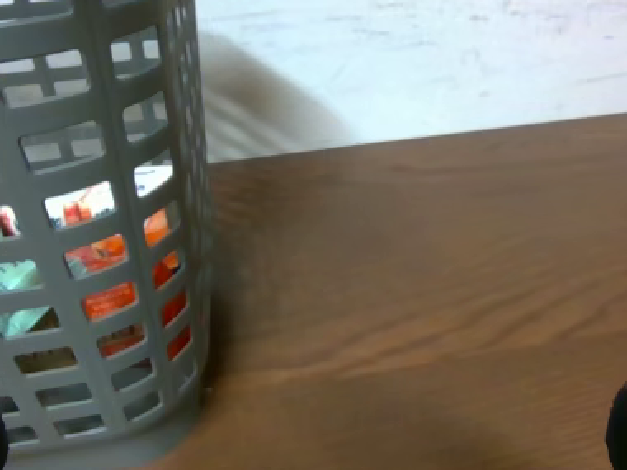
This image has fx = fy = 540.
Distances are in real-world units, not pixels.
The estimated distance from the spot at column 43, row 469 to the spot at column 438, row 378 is 0.224 meters.
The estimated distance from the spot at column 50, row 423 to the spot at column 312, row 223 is 0.292 meters.
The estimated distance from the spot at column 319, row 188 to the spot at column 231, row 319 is 0.206 meters.
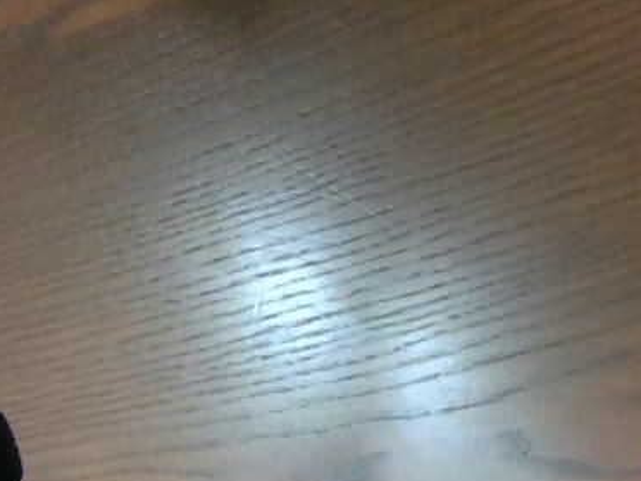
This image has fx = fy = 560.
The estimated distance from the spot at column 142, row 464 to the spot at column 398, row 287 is 0.144 meters.
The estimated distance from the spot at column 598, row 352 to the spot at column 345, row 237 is 0.100 meters.
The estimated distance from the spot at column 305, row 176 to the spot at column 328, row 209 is 0.013 meters.
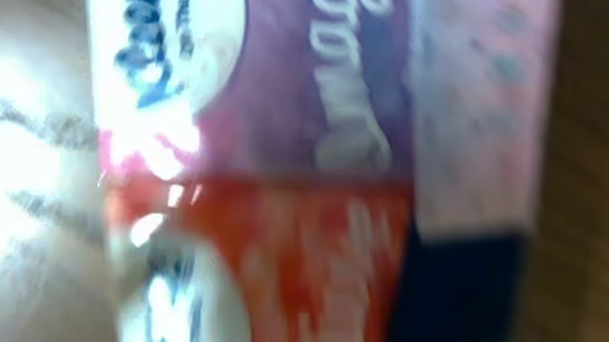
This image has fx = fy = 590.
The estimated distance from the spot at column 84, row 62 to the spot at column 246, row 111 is 0.074 meters.
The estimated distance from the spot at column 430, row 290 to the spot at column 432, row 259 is 0.005 meters.
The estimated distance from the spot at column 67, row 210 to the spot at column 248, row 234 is 0.082 meters.
